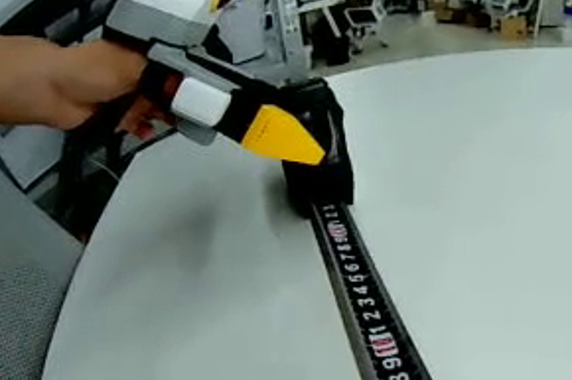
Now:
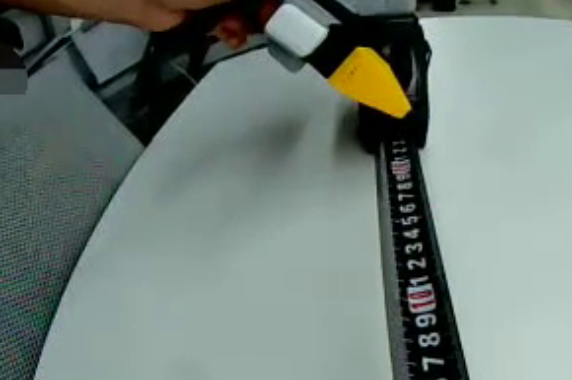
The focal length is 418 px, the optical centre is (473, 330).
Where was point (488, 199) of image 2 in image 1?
[422, 239]
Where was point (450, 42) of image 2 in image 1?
[357, 95]
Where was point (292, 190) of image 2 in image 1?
[238, 264]
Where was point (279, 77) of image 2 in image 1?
[196, 157]
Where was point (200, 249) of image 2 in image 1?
[162, 335]
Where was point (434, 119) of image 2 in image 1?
[358, 174]
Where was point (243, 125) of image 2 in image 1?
[176, 209]
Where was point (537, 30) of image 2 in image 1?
[434, 68]
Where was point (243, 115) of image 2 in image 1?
[173, 200]
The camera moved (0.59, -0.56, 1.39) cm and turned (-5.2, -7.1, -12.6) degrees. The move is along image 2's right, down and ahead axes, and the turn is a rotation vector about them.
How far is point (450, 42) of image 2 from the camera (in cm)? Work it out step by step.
In image 1: (357, 95)
Lens distortion: too large to triangulate
Depth by eye: about 39.4 cm
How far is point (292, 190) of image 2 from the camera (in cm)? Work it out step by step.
In image 1: (238, 264)
Lens distortion: too large to triangulate
Depth by eye: about 22.6 cm
